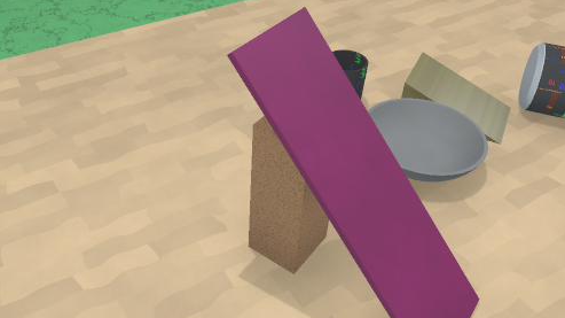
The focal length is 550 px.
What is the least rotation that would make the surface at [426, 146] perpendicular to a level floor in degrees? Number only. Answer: 90
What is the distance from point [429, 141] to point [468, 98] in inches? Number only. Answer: 3.0
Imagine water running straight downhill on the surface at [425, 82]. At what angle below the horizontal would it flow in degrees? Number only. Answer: 20
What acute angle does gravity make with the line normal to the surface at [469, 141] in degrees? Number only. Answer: 54
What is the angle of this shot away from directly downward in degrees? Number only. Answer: 49
